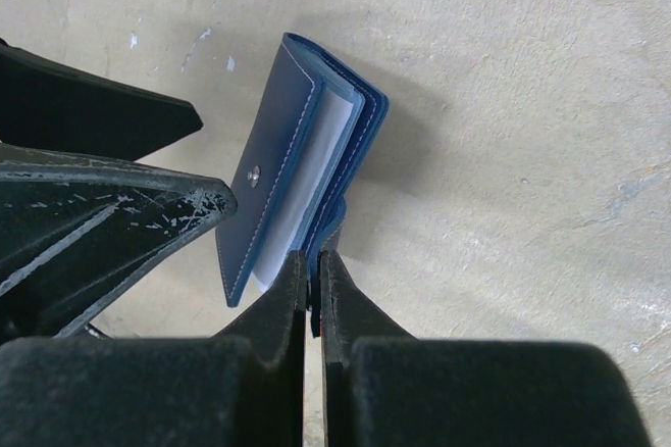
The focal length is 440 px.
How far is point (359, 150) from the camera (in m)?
0.160
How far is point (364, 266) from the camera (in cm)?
22.4
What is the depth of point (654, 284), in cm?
16.7
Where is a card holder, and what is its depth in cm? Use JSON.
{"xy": [321, 113], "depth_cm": 15.5}
